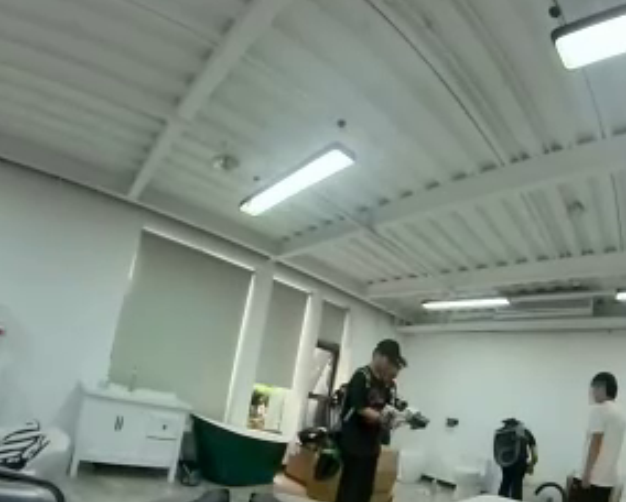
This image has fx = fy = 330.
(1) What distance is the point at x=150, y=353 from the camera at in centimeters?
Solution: Approximately 308 centimetres
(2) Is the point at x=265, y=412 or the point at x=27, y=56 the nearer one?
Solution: The point at x=27, y=56
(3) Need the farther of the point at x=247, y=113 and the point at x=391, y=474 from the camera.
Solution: The point at x=391, y=474
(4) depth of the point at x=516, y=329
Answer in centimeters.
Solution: Approximately 422 centimetres
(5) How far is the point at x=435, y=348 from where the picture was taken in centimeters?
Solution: Approximately 500 centimetres
